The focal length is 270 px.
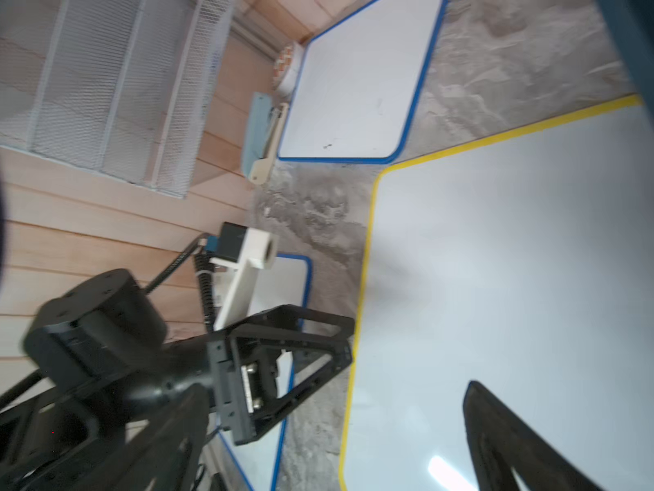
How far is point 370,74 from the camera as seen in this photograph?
34.0 centimetres

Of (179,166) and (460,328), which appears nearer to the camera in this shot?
(460,328)

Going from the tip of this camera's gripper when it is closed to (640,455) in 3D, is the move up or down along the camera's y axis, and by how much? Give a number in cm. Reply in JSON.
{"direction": "down", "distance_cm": 4.5}

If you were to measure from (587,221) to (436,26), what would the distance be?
0.230 meters

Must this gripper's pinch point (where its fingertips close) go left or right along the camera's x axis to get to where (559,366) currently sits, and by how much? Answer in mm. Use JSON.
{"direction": "right", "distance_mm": 132}

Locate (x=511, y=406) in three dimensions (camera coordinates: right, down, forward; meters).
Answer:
(0.117, 0.095, 0.170)

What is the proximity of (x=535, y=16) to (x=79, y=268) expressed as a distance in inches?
26.47

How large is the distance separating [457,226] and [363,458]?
211mm

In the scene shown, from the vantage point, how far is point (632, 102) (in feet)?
0.490

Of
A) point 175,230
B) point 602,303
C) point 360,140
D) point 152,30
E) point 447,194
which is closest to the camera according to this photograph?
point 602,303

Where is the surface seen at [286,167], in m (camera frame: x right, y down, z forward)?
(-0.070, -0.127, 0.481)

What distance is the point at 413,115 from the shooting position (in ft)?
0.902

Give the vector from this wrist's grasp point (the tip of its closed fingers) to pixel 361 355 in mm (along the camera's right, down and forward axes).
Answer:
(31, 53, 178)

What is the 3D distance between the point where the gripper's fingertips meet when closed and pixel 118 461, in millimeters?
61

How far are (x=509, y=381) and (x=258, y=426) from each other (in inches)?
6.38

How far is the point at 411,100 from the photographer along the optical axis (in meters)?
0.280

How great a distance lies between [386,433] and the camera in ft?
0.779

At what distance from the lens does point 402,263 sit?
0.255 meters

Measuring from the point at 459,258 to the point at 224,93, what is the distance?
1.773 feet

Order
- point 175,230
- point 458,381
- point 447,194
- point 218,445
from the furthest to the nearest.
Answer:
point 175,230 > point 218,445 > point 447,194 > point 458,381

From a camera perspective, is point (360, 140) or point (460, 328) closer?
point (460, 328)

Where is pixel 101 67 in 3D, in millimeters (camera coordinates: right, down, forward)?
(-324, -239, 404)

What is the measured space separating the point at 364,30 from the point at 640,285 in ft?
1.269

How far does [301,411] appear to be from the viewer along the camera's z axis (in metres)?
0.331

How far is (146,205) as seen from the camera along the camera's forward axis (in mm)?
516

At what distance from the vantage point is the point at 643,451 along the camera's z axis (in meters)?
0.127

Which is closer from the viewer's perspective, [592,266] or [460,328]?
[592,266]
